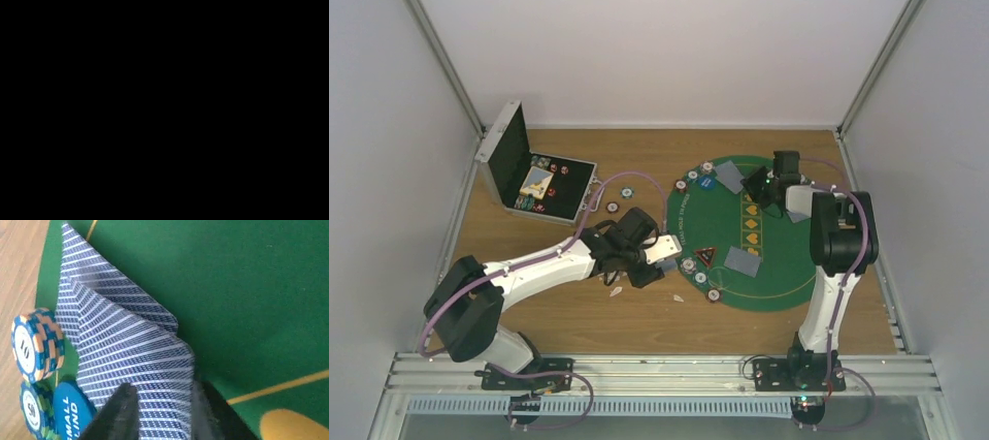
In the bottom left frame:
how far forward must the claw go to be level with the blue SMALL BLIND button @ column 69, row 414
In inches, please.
2.2
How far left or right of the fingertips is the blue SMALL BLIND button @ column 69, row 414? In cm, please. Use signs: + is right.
-5.5
